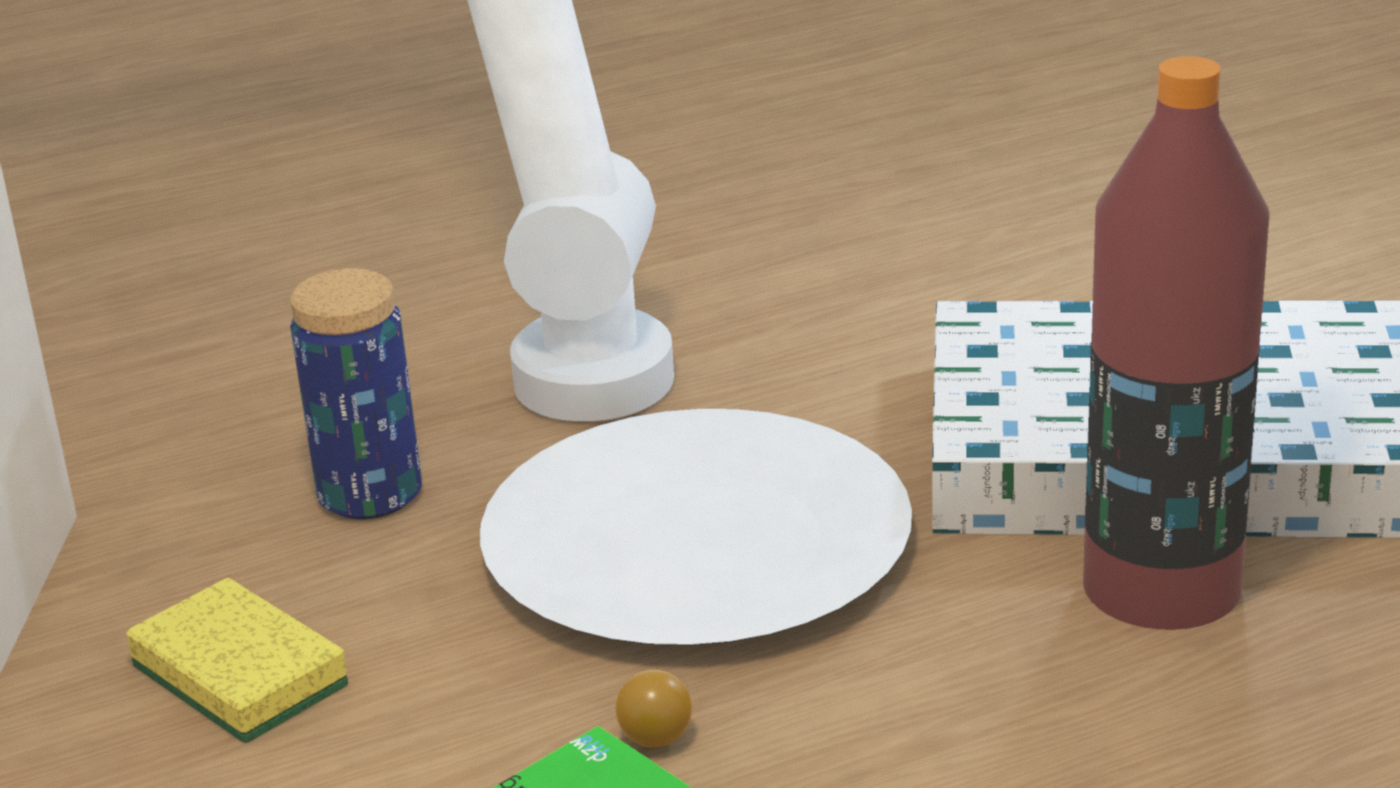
In camera coordinates, the jar located at (x=355, y=393) has a depth of 1.4 meters.
Judging by eye, the plate located at (x=695, y=526) is 1.4 meters from the camera.
Measured from the camera, the ball located at (x=653, y=708) is 1.2 meters away.
Measured in 3D, the distance from the jar located at (x=355, y=393) to the plate located at (x=695, y=526) is 0.2 meters.
For the sponge located at (x=237, y=659) versus point (x=1301, y=52), closer to the camera is the sponge located at (x=237, y=659).
